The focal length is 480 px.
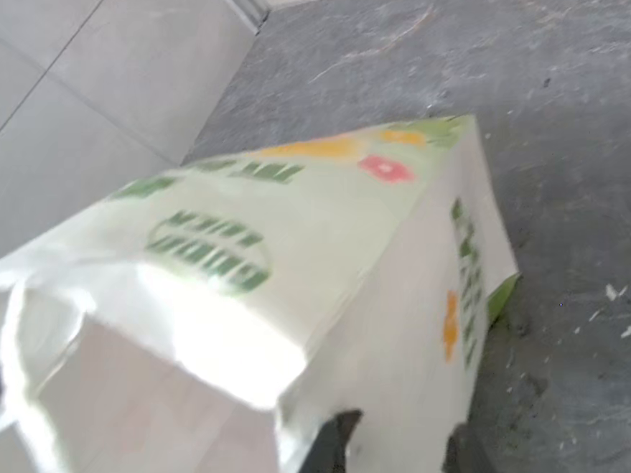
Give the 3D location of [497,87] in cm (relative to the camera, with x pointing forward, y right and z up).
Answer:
(39.8, 16.3, 12.4)

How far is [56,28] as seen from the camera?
66.7 cm

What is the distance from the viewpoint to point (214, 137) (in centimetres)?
69.4

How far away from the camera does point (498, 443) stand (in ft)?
0.946

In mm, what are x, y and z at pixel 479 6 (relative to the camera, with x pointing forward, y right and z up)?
(460, 172, 226)

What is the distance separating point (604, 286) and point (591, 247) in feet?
0.084

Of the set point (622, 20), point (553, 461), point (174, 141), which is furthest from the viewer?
point (174, 141)

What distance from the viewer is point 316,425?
0.364 ft

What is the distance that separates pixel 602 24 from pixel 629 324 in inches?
9.46

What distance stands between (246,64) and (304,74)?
6.28 inches

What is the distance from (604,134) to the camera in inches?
12.44

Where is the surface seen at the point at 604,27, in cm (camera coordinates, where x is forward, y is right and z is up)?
(35.0, 24.1, 16.2)

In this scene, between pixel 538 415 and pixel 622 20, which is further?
pixel 622 20

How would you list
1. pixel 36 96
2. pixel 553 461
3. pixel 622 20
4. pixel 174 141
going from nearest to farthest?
pixel 553 461, pixel 622 20, pixel 36 96, pixel 174 141

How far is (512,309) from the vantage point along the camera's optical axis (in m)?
0.313

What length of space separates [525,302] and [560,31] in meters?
0.234

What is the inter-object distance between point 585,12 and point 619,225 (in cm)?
19.9

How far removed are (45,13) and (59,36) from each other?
0.029 metres

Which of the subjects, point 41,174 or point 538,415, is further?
point 41,174

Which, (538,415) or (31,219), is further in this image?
(31,219)

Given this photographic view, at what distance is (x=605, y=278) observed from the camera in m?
0.280

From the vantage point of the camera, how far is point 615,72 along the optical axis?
32.8 centimetres

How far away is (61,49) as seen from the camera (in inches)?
26.62
